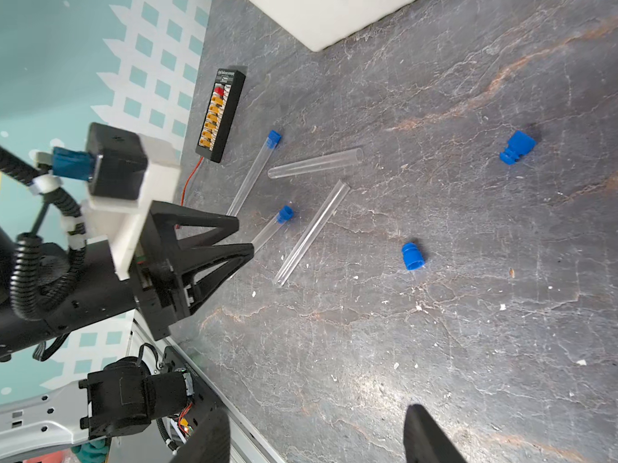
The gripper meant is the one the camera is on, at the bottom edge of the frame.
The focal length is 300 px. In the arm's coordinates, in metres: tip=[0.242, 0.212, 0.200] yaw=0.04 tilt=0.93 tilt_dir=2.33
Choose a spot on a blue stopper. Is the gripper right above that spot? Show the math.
Blue stopper: at (522, 143)
Going straight down, the gripper lands at: (476, 369)
Gap right in the image: about 0.047 m
Gap up in the image: about 0.155 m
Image right, in the arm's axes = (cos(yaw), sin(yaw)) = (cos(0.04), sin(0.04)) = (0.999, 0.040)
Image up, in the arm's axes = (-sin(yaw), cos(yaw)) = (-0.040, 0.999)
Move = gap right * image right + gap up * image up = 0.047 * (0.999, 0.040) + 0.155 * (-0.040, 0.999) = (0.041, 0.157) m
New position = tip + move = (0.242, 0.212) + (0.041, 0.157) = (0.283, 0.369) m
Length of the move = sqrt(0.041^2 + 0.157^2) = 0.162 m
Lined up (within 0.02 m)? 0.162 >= 0.02, so no
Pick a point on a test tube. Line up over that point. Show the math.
Test tube: at (348, 158)
Going straight down, the gripper lands at: (476, 369)
Gap right in the image: about -0.105 m
Gap up in the image: about 0.196 m
Image right, in the arm's axes = (cos(yaw), sin(yaw)) = (cos(0.04), sin(0.04)) = (0.999, 0.040)
Image up, in the arm's axes = (-sin(yaw), cos(yaw)) = (-0.040, 0.999)
Move = gap right * image right + gap up * image up = -0.105 * (0.999, 0.040) + 0.196 * (-0.040, 0.999) = (-0.113, 0.192) m
New position = tip + move = (0.242, 0.212) + (-0.113, 0.192) = (0.129, 0.404) m
Length of the move = sqrt((-0.113)^2 + 0.192^2) = 0.223 m
Lined up already (within 0.02 m)? 0.223 >= 0.02, so no
